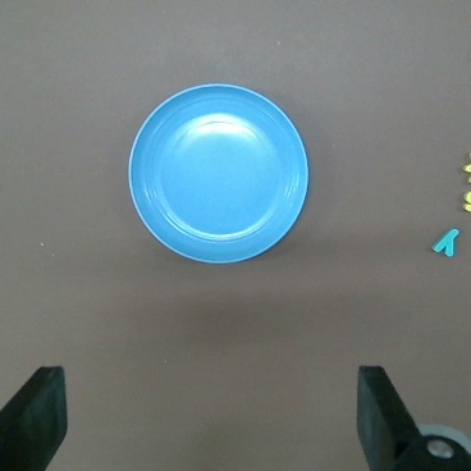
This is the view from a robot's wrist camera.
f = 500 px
> Determine whether the blue plate seen at x=219, y=165 is narrower than 42 centimetres.
Yes.
> Please tell me the depth of the blue plate seen at x=219, y=165 as seen from the camera. Measure in cm. A rough figure will do.
Somewhere near 56 centimetres.
